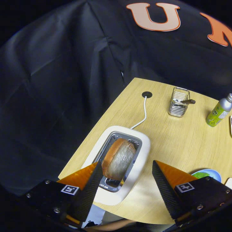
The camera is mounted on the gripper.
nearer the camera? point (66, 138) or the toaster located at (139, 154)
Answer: the toaster located at (139, 154)
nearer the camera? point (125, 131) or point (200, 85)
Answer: point (125, 131)
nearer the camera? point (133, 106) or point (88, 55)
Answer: point (133, 106)
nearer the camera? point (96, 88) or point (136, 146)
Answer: point (136, 146)
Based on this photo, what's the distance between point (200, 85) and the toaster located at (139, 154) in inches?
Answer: 26.6 inches
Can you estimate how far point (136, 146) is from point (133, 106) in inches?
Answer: 12.8 inches
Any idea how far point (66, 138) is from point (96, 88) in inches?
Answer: 20.7 inches
